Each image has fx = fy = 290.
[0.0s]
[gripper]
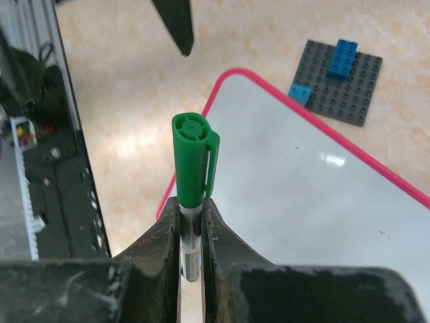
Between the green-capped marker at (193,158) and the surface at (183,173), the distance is 0.009 m.
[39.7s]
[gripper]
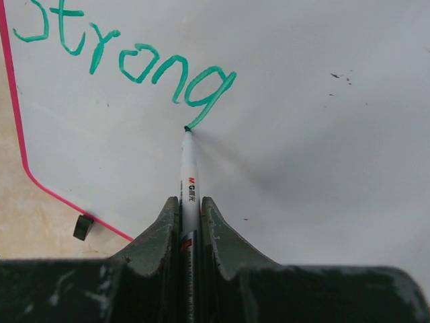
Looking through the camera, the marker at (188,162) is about 0.156 m away.
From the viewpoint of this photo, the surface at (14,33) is 0.187 m away.
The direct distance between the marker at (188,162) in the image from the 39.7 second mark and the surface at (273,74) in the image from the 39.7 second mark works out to 0.061 m.
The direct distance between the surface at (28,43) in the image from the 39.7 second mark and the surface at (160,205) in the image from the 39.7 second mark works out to 0.148 m.
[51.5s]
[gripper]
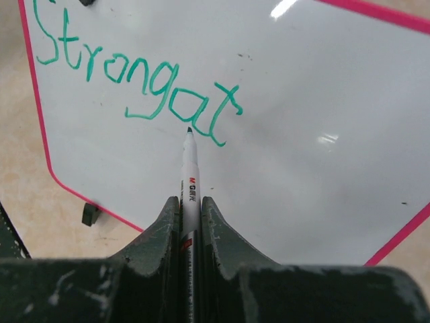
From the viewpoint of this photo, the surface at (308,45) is 0.171 m away.
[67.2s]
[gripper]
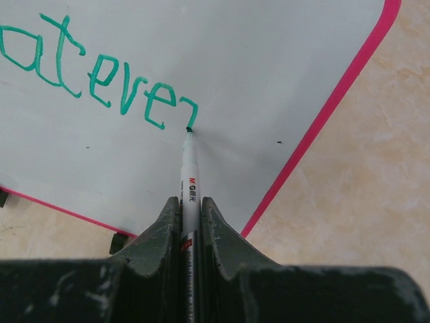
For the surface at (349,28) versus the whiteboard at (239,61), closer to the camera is the surface at (349,28).
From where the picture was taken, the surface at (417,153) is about 0.344 m away.
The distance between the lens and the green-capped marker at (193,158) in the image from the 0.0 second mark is 0.092 m.
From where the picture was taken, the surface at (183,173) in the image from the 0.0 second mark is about 0.098 m away.
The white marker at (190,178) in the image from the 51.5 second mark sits 0.145 m from the camera.
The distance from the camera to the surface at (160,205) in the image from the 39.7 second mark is 0.235 m.
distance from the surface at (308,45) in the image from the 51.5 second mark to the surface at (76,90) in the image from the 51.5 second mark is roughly 0.209 m
